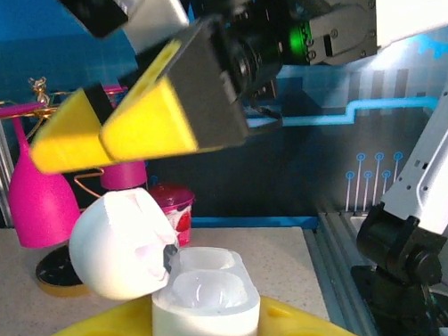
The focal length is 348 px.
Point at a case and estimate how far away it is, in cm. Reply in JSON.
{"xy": [205, 320], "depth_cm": 5.8}
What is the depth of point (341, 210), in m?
0.759
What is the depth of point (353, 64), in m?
0.650
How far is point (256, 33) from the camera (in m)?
0.264
